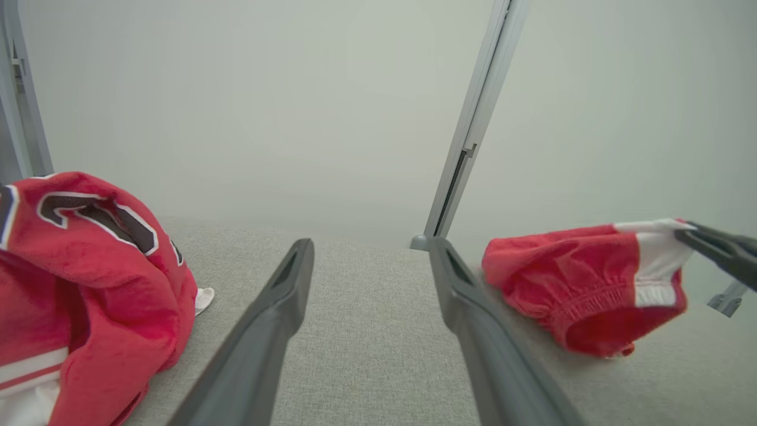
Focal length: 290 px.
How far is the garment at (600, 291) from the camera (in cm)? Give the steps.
Physical span ≈ 15.8 cm
Endpoints: (505, 301), (681, 283)
Span in pixels = √((681 − 505)² + (301 − 283)²) = 177 px
Depth = focal length × physical span / span in pixels = 290 × 15.8 / 177 = 25.9 cm
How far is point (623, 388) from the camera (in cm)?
27.3
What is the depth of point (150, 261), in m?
0.189
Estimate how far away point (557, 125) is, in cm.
66.1
